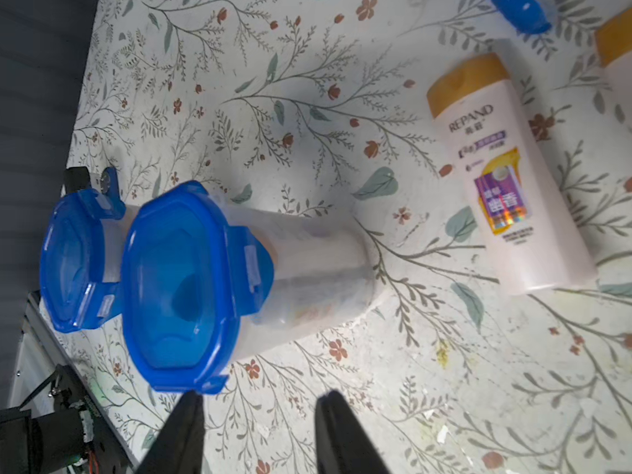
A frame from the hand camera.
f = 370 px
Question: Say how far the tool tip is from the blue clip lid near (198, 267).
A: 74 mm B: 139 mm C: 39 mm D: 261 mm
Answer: A

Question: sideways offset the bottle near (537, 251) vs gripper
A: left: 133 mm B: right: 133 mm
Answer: B

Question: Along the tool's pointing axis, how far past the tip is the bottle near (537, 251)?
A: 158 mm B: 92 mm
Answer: B

